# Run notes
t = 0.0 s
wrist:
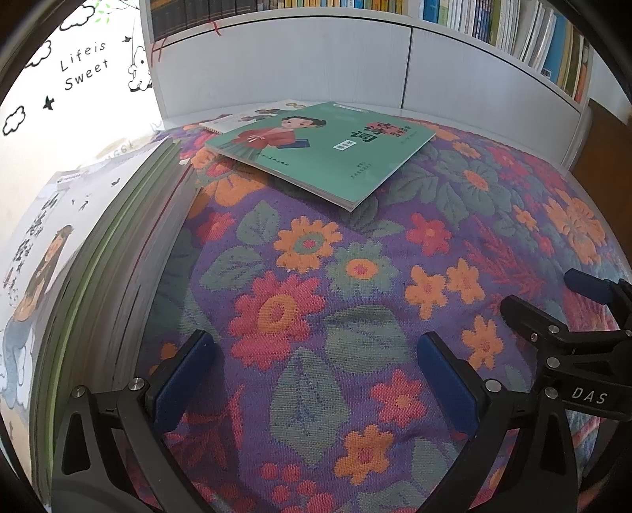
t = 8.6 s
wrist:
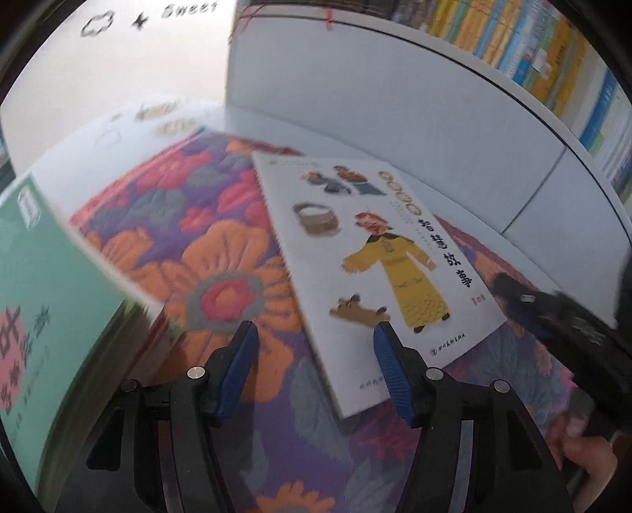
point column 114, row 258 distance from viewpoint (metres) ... 0.128
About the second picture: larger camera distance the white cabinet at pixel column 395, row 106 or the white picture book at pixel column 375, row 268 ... white cabinet
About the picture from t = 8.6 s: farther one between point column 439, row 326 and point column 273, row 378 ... point column 439, row 326
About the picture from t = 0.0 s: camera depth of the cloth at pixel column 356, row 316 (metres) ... 0.114
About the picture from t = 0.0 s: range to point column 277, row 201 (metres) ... 0.165
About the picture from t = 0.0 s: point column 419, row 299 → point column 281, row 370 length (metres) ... 0.079
